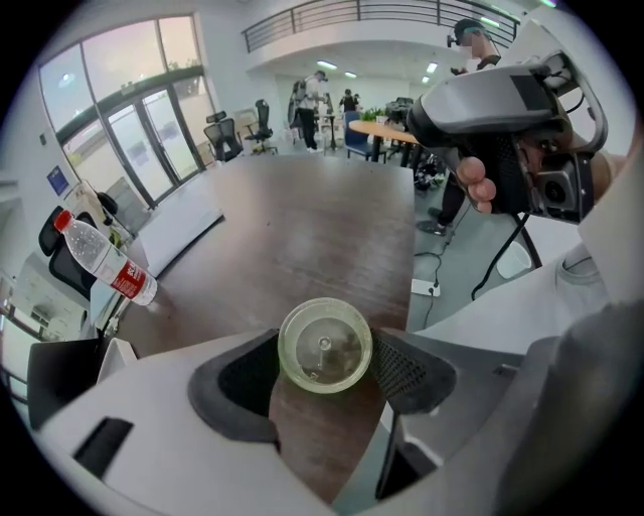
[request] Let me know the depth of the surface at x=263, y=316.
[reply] approximately 181 millimeters
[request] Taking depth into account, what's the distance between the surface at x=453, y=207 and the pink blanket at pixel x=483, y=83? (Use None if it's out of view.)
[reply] None
